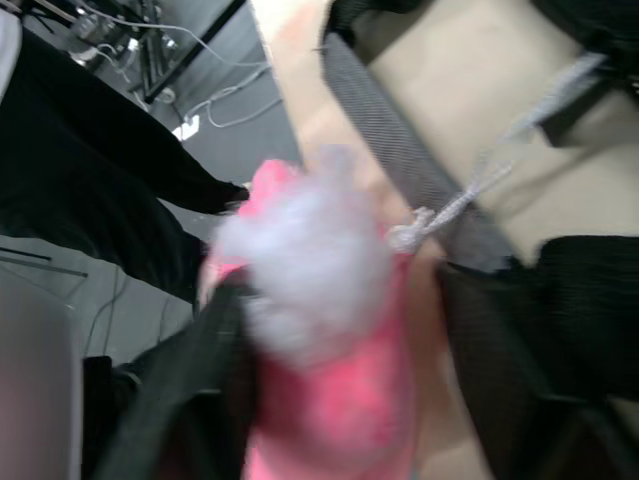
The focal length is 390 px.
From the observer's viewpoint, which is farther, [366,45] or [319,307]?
[366,45]

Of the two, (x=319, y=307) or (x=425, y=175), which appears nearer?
(x=319, y=307)

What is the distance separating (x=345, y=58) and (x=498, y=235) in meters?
0.096

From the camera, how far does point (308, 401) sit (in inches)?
2.79

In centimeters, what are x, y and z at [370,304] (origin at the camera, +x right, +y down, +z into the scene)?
(0.9, 1.3, 7.4)

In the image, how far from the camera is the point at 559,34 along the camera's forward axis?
104mm

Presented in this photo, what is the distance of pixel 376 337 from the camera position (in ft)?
0.244

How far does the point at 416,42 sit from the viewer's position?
141 millimetres

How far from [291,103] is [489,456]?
0.538 feet

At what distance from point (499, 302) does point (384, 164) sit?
0.075m

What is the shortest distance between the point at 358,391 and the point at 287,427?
0.049 ft

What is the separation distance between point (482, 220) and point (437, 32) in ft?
0.255

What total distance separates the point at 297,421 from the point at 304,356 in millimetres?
12

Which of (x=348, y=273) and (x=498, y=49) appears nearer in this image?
(x=348, y=273)

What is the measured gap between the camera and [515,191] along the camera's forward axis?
10.1 cm

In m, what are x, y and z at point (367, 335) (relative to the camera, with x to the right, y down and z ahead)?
(0.009, 0.018, 0.074)

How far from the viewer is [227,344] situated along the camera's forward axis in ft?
0.203

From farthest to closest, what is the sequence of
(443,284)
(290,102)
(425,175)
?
(290,102) > (425,175) > (443,284)

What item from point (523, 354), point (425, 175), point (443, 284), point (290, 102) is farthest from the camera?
point (290, 102)

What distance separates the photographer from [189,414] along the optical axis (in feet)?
0.184

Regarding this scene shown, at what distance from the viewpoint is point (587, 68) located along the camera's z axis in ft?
0.297

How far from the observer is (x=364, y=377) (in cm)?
7.1

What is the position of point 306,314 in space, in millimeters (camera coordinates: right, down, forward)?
(-3, 14, 70)
